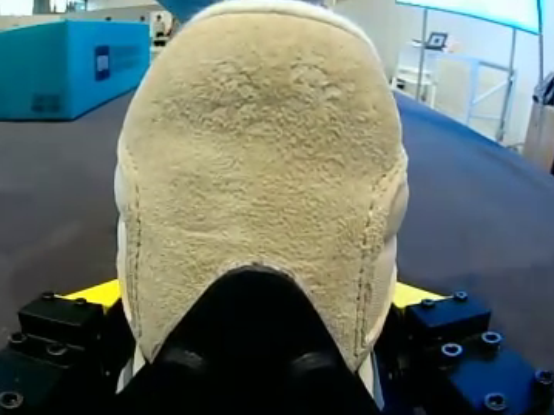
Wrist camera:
The estimated depth of the point at (486, 64) from the camera is 2595 mm.
Seen from the camera, the point at (398, 79) lies at a depth of 3816 mm.
The point at (148, 272) lies at roughly 65 mm from the camera.
In camera coordinates, the point at (289, 118) has a depth of 61 mm.
The camera sees the point at (161, 275) at a depth of 65 mm.
